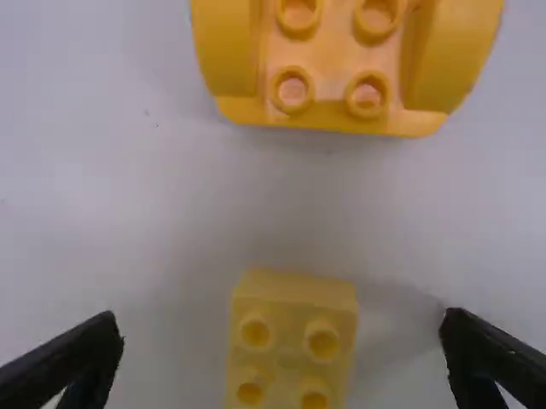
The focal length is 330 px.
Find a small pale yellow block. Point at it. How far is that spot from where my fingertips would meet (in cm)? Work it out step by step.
Where the fingertips would meet: pixel (281, 328), depth: about 9.5 cm
Small pale yellow block: pixel (290, 342), depth: about 8.1 cm
Forward = object depth - fingertip depth = 8.1 - 9.5 = -1.4 cm
Right of the fingertips: about 0.2 cm
Down from the fingertips: about -0.2 cm
Distance = sqrt(forward^2 + right^2 + down^2) = sqrt((-1.4)^2 + 0.2^2 + (-0.2)^2) = 1.4 cm
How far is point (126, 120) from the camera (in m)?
0.10
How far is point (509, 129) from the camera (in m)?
0.09
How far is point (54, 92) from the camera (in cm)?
9.9
